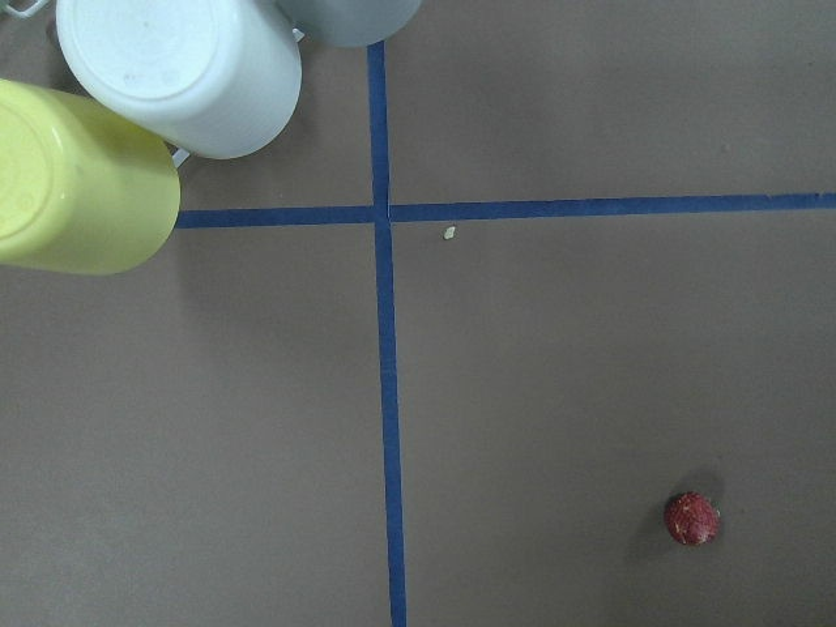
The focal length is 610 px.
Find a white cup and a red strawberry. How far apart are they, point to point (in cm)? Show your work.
White cup: at (204, 72), depth ≈ 19.0 cm
Red strawberry: at (692, 519), depth ≈ 35.6 cm
Offset in the image plane ≈ 30.0 cm
Depth offset = 35.6 - 19.0 = 16.6 cm
Straight-line distance = √(offset in the image plane² + depth offset²) = √(30.0² + 16.6²) = 34.3 cm
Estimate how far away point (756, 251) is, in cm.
36.9
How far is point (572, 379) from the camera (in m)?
0.369
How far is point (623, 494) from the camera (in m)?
0.380
